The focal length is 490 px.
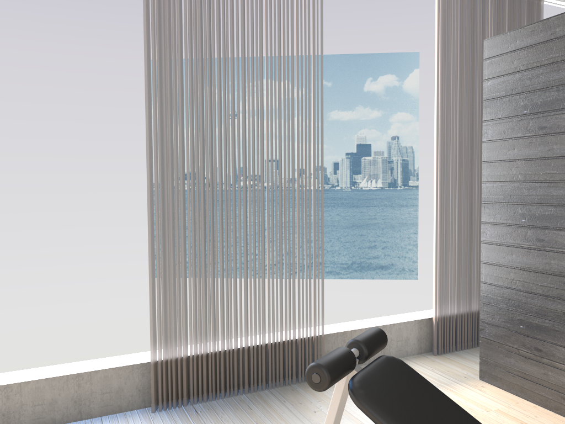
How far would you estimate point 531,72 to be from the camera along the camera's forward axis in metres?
2.74

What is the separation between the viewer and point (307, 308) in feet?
10.2

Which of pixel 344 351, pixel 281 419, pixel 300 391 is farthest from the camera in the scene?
pixel 300 391

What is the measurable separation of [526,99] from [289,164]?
1401mm

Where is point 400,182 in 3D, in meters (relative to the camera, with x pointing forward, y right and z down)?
(31.81, 7.69, -1.92)

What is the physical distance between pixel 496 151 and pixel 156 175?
2.01 m

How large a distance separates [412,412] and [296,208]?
31.1 m

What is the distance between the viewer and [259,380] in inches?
117

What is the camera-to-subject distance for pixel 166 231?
8.84 feet

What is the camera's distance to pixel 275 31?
292 cm

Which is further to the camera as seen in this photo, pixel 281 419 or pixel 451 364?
pixel 451 364

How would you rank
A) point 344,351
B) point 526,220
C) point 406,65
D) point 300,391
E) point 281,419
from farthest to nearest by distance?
point 406,65
point 300,391
point 526,220
point 281,419
point 344,351

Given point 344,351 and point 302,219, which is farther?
point 302,219

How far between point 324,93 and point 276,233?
30.1 meters

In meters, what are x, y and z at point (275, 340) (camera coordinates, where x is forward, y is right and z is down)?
(3.14, -0.05, 0.82)

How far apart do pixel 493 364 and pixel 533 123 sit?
4.84 feet

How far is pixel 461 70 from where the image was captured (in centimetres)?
357

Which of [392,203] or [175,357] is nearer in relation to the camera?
[175,357]

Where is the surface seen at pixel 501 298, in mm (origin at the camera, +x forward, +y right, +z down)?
(2964, 1329, 526)

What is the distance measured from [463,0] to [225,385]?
313 centimetres

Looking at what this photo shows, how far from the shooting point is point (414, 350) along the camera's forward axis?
3.59 m

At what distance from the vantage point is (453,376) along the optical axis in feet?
10.5

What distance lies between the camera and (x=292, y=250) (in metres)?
3.04
